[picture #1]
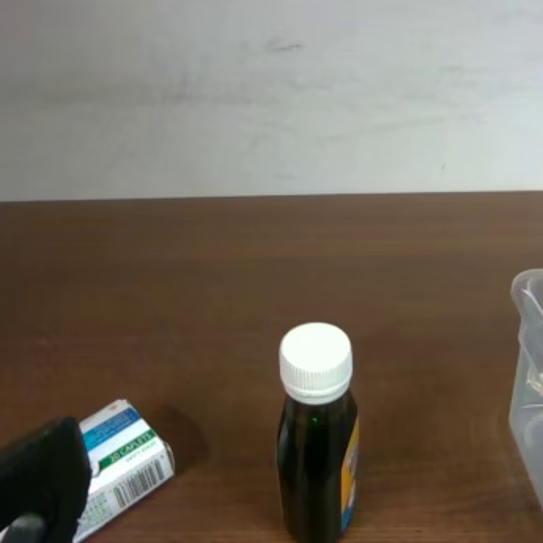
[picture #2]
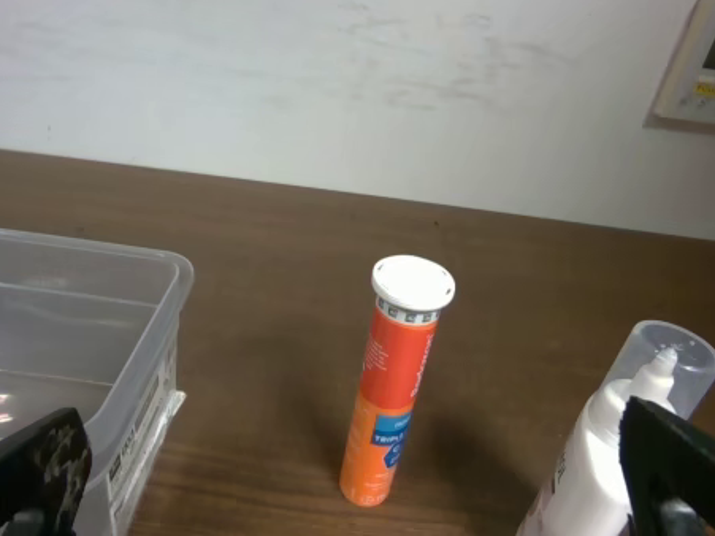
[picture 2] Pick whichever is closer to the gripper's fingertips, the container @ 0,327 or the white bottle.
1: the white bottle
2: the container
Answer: 1
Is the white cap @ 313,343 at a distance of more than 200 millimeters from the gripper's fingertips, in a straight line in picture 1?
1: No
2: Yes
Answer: 1
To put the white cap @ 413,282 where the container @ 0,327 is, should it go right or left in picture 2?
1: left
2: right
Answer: 1
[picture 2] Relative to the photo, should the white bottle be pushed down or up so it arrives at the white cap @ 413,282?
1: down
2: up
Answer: 2
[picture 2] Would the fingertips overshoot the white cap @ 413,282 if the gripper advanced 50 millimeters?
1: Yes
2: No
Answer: 2
